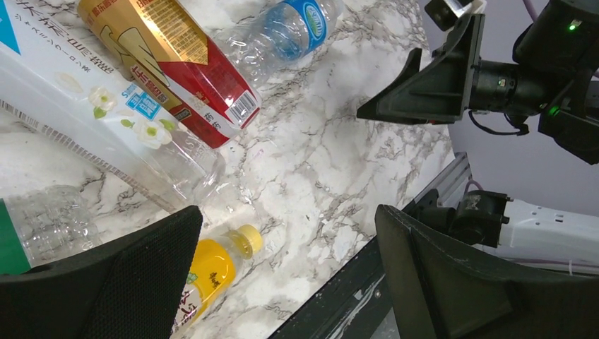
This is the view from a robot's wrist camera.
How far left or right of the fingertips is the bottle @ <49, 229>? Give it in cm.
15.4cm left
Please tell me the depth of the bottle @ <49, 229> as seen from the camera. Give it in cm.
approximately 19.4cm
